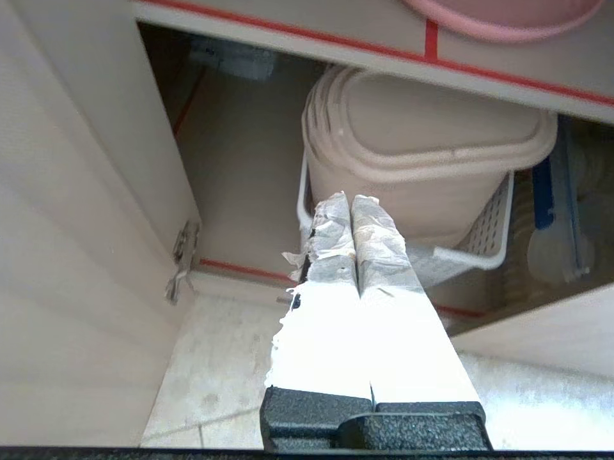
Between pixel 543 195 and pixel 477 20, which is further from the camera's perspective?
pixel 543 195

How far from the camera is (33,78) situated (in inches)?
8.27

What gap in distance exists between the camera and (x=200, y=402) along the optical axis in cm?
65.0

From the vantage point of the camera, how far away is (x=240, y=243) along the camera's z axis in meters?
0.66

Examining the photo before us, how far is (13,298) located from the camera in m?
0.24

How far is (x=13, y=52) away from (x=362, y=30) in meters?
0.22

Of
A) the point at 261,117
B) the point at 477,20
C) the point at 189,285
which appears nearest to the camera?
the point at 477,20

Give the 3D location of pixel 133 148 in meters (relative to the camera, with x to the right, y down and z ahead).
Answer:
(-0.142, -0.067, 0.343)

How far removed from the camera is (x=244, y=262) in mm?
651

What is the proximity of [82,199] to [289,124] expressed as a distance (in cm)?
53.1

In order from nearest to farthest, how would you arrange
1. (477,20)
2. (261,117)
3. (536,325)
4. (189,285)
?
(477,20), (536,325), (189,285), (261,117)

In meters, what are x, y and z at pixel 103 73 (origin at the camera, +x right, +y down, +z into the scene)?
(-0.134, -0.104, 0.277)

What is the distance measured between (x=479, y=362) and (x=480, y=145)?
18.40 inches

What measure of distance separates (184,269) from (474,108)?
1.311 feet

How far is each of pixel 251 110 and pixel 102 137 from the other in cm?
50.7

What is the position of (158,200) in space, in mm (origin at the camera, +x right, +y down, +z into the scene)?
(-149, -30, 422)

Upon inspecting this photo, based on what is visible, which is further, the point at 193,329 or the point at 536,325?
the point at 193,329

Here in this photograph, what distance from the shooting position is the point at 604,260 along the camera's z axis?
495 millimetres

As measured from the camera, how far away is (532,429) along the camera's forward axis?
681 millimetres

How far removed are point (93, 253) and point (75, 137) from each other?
0.10m

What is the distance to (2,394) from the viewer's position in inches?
10.12

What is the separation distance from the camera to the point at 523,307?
438 mm

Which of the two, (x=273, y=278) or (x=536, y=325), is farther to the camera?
(x=273, y=278)
